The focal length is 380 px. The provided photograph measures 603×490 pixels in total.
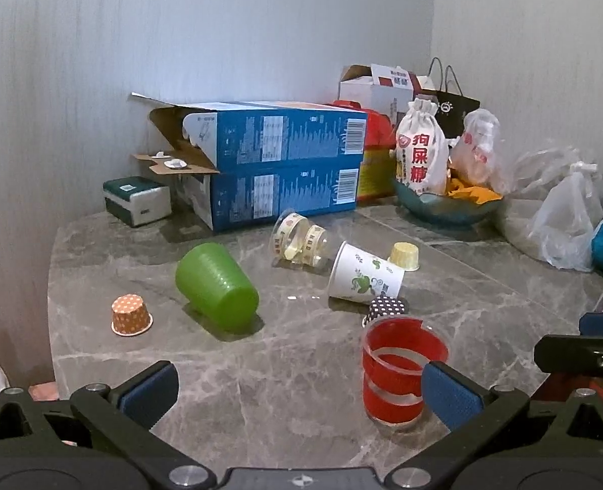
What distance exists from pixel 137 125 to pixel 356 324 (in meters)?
0.613

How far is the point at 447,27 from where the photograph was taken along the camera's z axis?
1033 millimetres

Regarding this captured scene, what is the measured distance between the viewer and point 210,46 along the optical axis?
73.9 cm

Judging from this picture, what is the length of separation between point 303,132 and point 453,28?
80.5 cm

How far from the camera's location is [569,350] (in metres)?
0.138

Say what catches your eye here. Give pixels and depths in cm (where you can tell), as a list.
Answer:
- red-and-clear plastic cup [400, 370]
- green cup [218, 286]: 37.9 cm

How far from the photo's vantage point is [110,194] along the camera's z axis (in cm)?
68.5

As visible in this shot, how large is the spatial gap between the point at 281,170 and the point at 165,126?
293 mm

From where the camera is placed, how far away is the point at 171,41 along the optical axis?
2.247 feet

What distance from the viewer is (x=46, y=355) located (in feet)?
2.435

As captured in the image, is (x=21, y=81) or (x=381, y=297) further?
(x=21, y=81)

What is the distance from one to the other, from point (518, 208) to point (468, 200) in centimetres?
13.3

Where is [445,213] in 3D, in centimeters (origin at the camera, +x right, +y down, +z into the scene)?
(27.2, -6.3, 67.9)

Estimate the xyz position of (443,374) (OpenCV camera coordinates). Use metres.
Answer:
(0.050, 0.044, 0.119)

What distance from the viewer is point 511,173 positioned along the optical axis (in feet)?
2.202

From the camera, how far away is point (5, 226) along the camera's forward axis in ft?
1.992

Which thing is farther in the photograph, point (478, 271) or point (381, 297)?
point (478, 271)

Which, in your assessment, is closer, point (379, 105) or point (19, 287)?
point (19, 287)
